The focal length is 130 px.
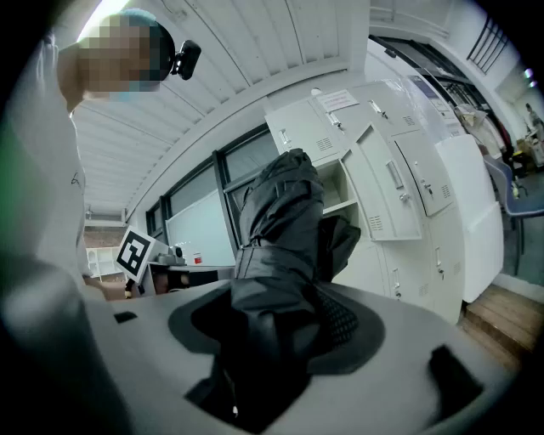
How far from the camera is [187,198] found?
6.879 ft

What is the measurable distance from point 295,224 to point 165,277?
19.4cm

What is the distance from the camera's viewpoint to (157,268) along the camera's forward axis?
139mm

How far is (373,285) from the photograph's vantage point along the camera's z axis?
47.7cm

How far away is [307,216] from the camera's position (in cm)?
11.3

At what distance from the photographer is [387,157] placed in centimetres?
32.2

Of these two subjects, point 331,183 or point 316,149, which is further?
point 331,183

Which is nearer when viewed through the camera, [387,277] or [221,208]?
[387,277]

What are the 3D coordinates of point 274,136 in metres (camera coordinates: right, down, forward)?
(0.006, -0.476, 0.681)

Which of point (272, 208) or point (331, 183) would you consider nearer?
point (272, 208)

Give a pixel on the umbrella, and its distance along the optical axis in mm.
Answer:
[280, 228], 106 mm

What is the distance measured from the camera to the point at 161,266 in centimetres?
14.2

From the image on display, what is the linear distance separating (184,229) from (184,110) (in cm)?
190.1

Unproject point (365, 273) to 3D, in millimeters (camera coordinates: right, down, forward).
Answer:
(426, 259, 495)

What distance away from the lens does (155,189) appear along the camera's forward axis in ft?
6.847

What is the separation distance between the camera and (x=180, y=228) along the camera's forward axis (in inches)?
82.63

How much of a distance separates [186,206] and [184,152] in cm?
93.8

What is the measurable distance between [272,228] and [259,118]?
1.938 metres
